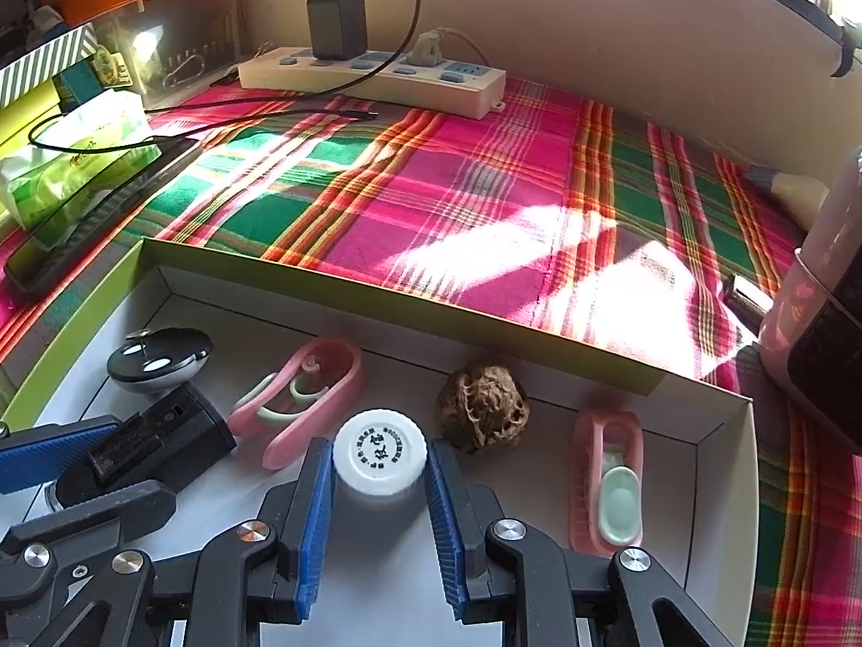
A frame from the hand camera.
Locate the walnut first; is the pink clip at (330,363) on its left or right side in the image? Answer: left
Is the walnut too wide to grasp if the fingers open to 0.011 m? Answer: yes
